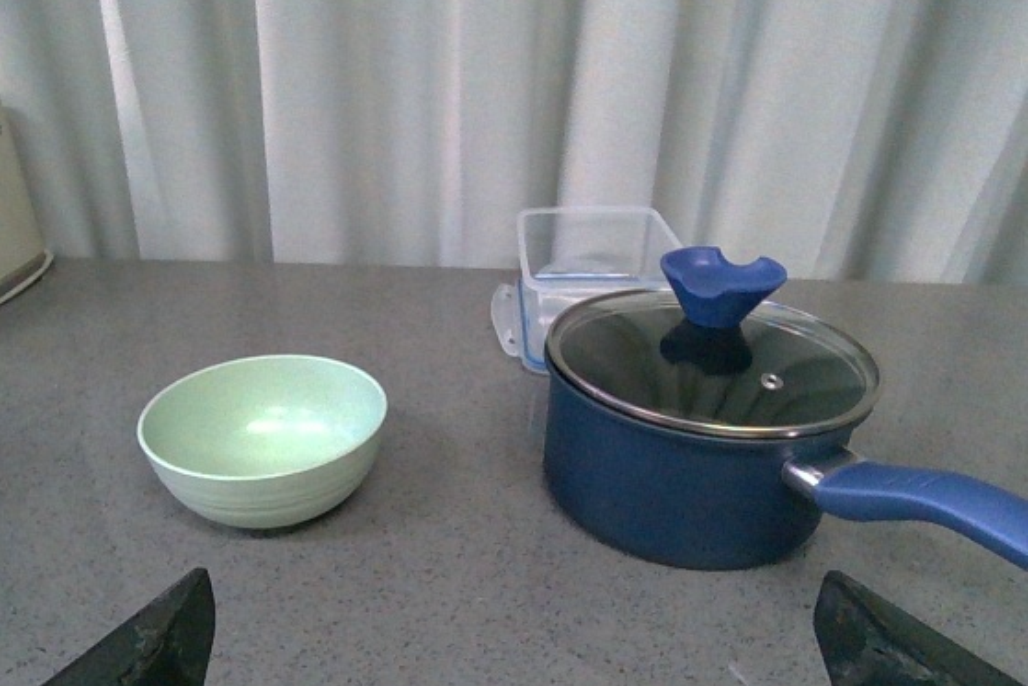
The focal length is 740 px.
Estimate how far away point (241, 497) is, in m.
0.359
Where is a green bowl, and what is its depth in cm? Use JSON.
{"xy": [258, 442], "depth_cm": 45.8}
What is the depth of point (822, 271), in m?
0.762
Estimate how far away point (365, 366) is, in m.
0.575
